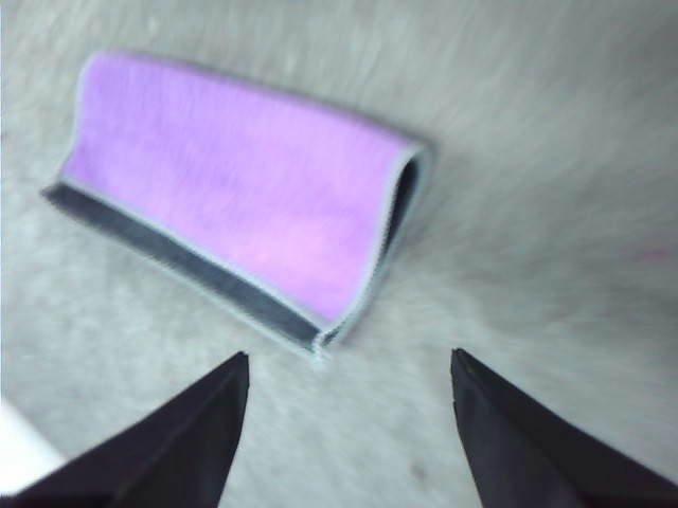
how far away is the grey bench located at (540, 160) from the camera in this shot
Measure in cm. roughly 20.5 centimeters
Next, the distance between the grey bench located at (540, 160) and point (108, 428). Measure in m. roughly 0.298 meters
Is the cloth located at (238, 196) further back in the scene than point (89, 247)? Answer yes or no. no
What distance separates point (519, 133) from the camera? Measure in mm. roughly 211 millimeters
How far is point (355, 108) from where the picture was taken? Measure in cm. roughly 25.2 centimeters
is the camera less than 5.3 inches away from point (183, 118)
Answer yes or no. no
